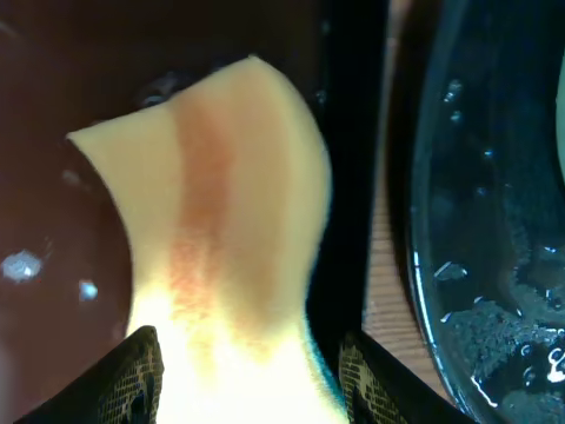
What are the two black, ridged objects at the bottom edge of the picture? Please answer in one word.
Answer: Fingers
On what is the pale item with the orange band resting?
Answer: The pale item is resting on a dark, tray-like surface.
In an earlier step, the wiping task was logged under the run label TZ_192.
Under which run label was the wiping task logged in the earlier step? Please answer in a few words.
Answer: Run label TZ_192
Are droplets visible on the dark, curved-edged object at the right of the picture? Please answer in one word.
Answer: Yes
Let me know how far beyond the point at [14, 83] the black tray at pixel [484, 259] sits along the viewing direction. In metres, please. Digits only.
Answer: 0.063
